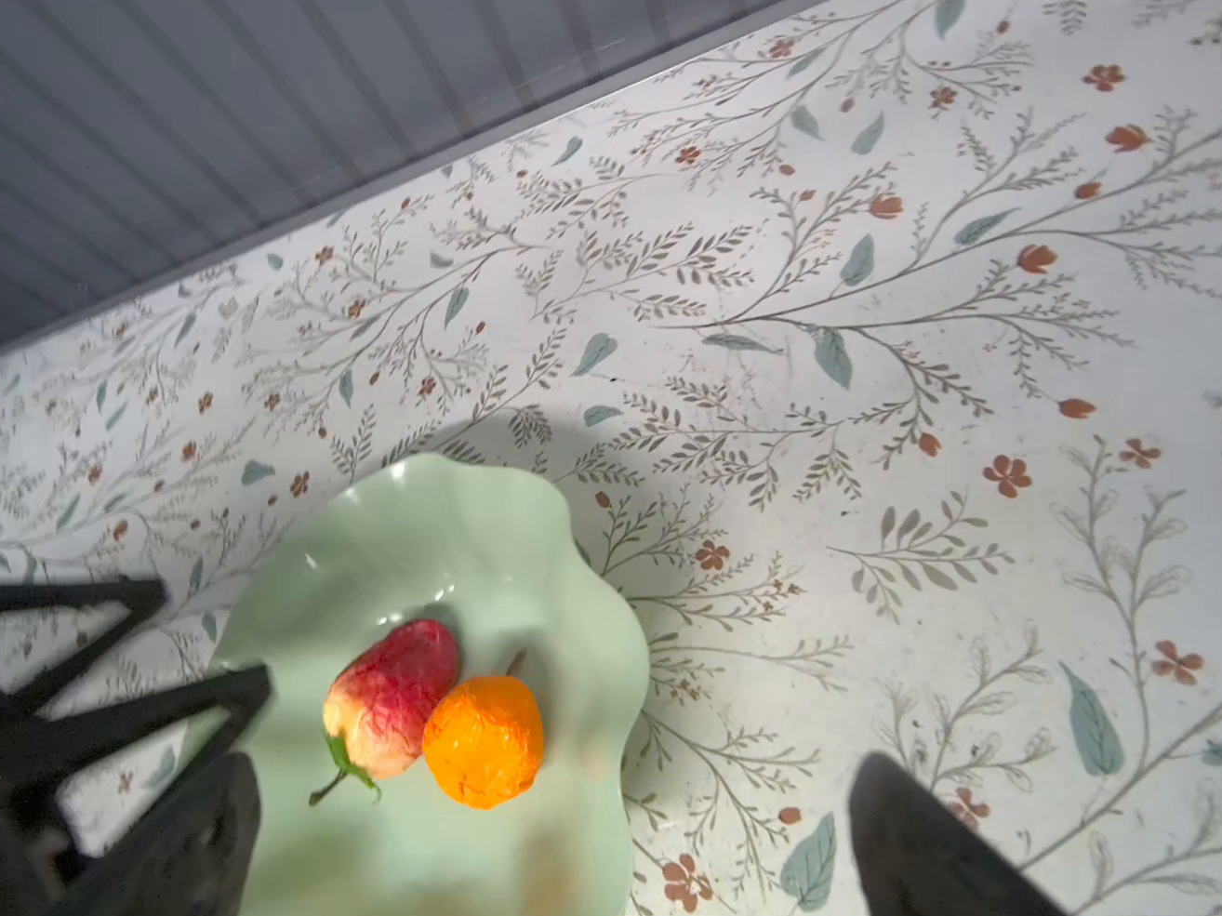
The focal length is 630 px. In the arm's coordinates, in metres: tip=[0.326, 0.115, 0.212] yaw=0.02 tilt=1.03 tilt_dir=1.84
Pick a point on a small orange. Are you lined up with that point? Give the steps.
Small orange: pixel (485, 727)
Spot straight below the gripper: (734, 799)
Error right in the picture ≈ -0.090 m
Error up in the picture ≈ 0.025 m
Picture right, in the arm's axes = (cos(yaw), sin(yaw)) = (cos(0.02), sin(0.02)) = (1.000, 0.020)
Picture up, in the arm's axes = (-sin(yaw), cos(yaw)) = (-0.020, 1.000)
Move = error right × picture right + error up × picture up = -0.090 × (1.000, 0.020) + 0.025 × (-0.020, 1.000) = (-0.090, 0.023) m
New position = tip + move = (0.326, 0.115) + (-0.090, 0.023) = (0.236, 0.138) m
Distance to move = √((-0.090)² + 0.023²) = 0.093 m
Lined up (within 0.02 m)? 0.093 ≥ 0.02, so no
